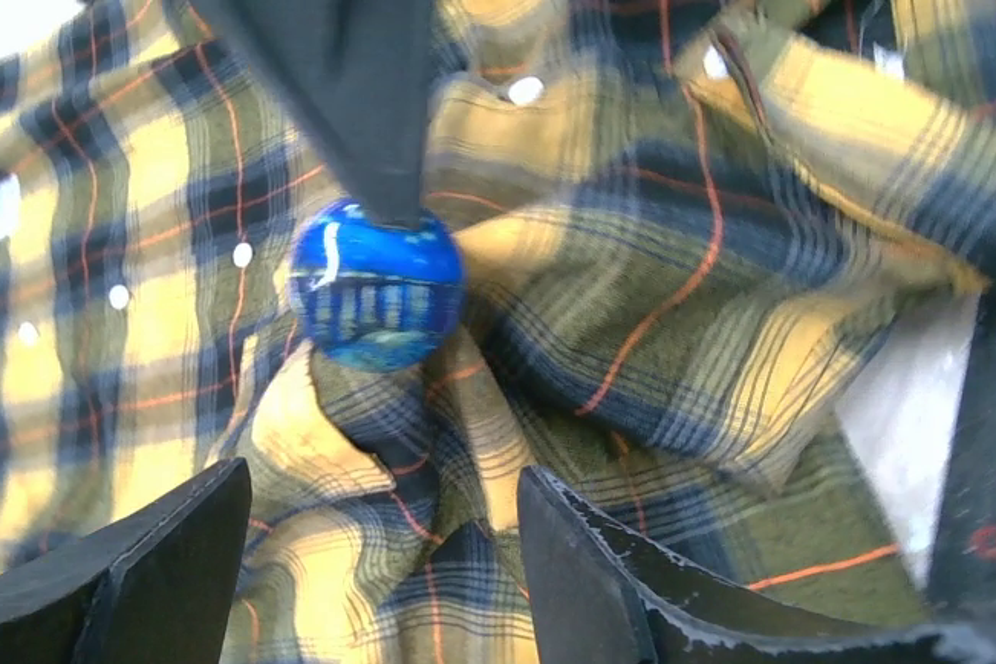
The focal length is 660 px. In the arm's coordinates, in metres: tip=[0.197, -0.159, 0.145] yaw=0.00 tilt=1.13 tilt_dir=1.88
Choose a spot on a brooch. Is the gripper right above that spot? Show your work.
Brooch: at (377, 285)
Where the gripper would land: (505, 487)
Error right in the picture ≈ -0.004 m
Error up in the picture ≈ 0.046 m
Picture right, in the arm's axes = (cos(yaw), sin(yaw)) = (cos(0.00), sin(0.00)) = (1.000, 0.000)
Picture up, in the arm's axes = (-sin(yaw), cos(yaw)) = (0.000, 1.000)
Move = error right · picture right + error up · picture up = -0.004 · (1.000, 0.000) + 0.046 · (0.000, 1.000) = (-0.004, 0.046) m
Goal = tip + move = (0.197, -0.159) + (-0.004, 0.046) = (0.193, -0.113) m
Length of the move = √((-0.004)² + 0.046²) = 0.046 m
Lined up (within 0.02 m)? 0.046 ≥ 0.02, so no
